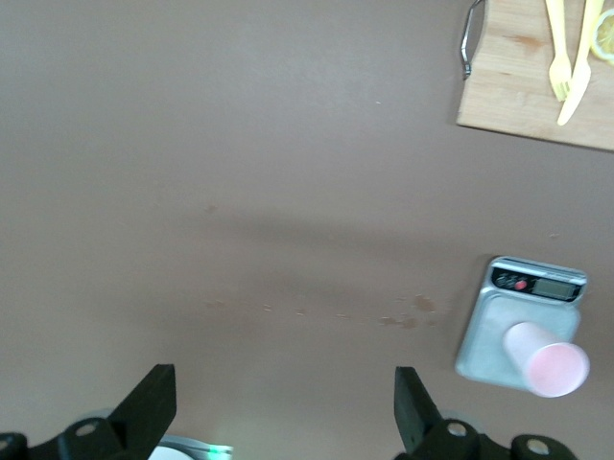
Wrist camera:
Ignoring left-right and up-down, how far ahead of the fingers along the approach axis is the cup at (553, 366)? Answer in a sentence.
The forward distance from the fingertips along the approach axis to the cup at (553, 366) is 11.1in.
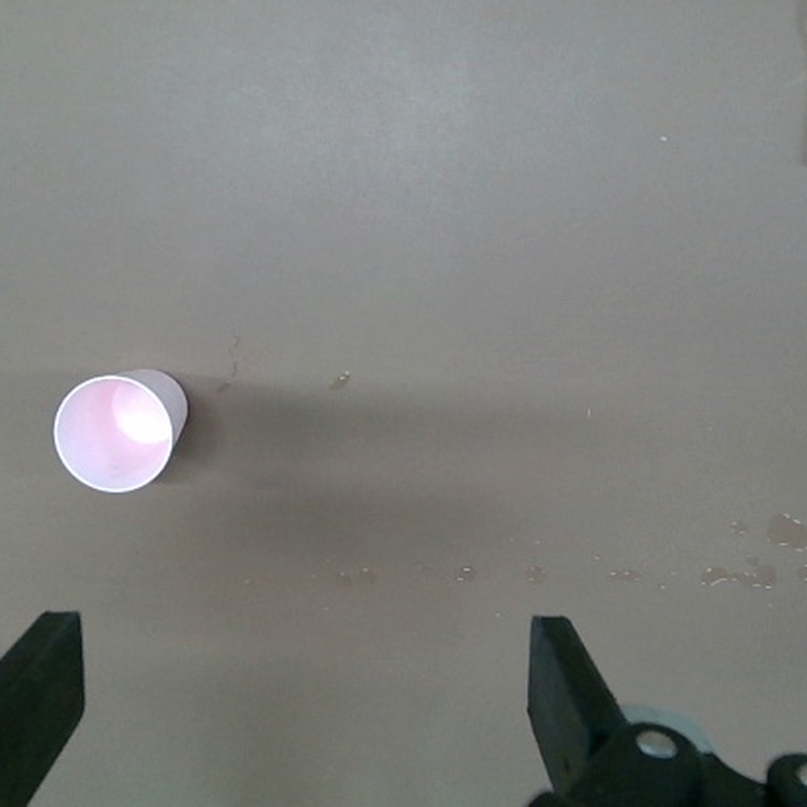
Ignoring left-right and up-down, how far ahead of the fingers along the approach axis is the cup? Answer in a sentence.
The forward distance from the fingertips along the approach axis to the cup is 15.4in.
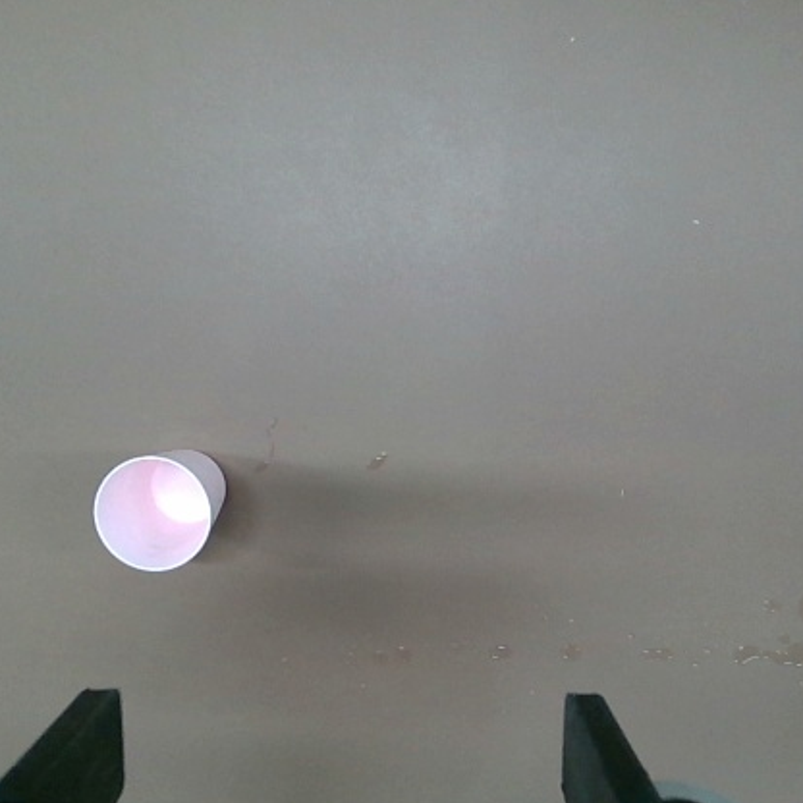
Ignoring left-right and up-down, how far ahead of the fingers along the approach axis is the cup? Answer in a sentence.
The forward distance from the fingertips along the approach axis to the cup is 15.5in.
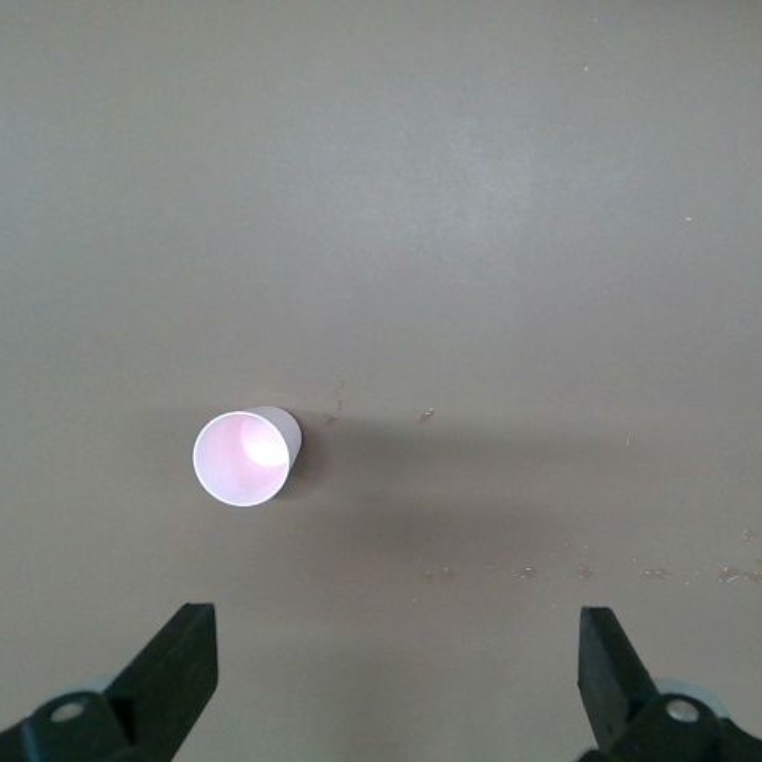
Ignoring left-right and up-down, how far ahead of the fingers along the approach axis is the cup? Answer in a sentence.
The forward distance from the fingertips along the approach axis to the cup is 15.4in.
